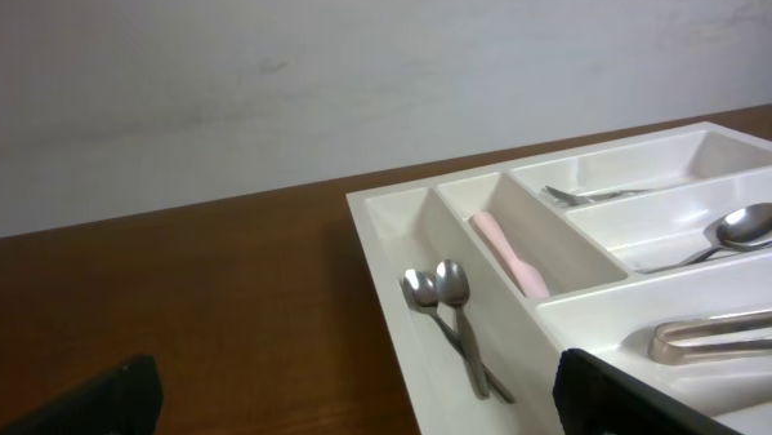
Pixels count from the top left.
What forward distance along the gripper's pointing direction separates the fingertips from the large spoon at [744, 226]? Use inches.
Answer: 10.0 in.
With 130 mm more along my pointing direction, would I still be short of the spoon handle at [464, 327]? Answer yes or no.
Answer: Yes.
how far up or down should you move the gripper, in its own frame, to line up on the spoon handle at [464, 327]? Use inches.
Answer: 5.6 in down.
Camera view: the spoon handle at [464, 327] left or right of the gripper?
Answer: Right.
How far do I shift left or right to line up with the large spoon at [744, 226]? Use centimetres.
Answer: 33.6 cm to the right.
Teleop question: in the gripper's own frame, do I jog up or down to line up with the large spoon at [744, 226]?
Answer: Down.
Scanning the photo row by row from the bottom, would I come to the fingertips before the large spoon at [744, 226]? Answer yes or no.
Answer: Yes.
